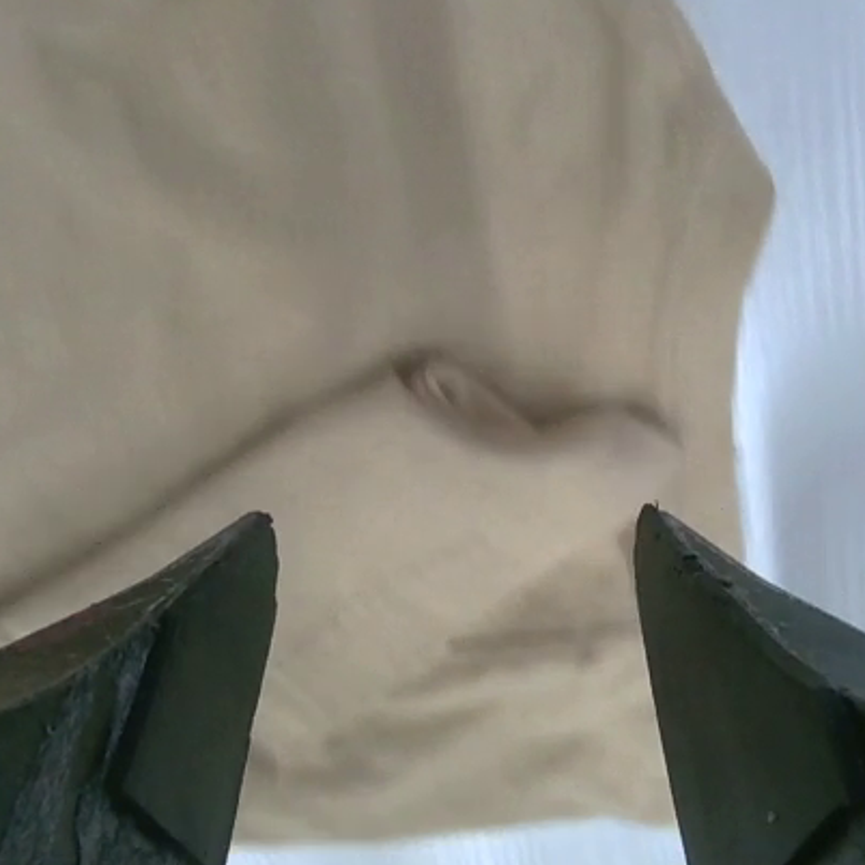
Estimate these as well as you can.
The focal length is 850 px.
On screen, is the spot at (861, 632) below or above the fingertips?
Below.
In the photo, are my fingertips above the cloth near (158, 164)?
No.
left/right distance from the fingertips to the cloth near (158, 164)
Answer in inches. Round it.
3in left.
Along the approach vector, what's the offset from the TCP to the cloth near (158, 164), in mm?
94mm.
